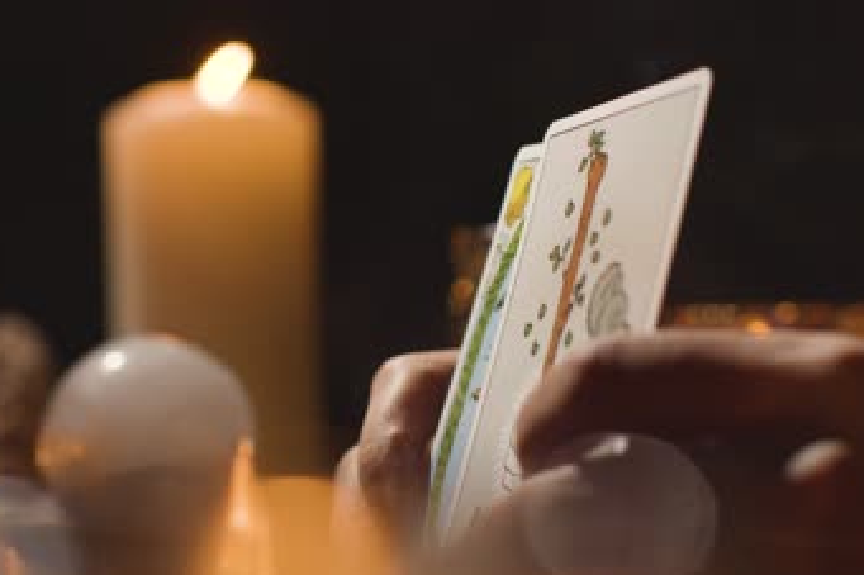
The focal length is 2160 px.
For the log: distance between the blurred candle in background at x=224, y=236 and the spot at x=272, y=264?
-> 1.9 centimeters.
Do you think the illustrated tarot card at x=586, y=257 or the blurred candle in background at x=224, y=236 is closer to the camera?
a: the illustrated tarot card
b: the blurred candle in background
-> a
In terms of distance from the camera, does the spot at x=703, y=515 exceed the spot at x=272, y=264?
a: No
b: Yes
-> a
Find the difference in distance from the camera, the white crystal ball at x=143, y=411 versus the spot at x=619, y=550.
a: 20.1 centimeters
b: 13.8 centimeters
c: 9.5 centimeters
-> a
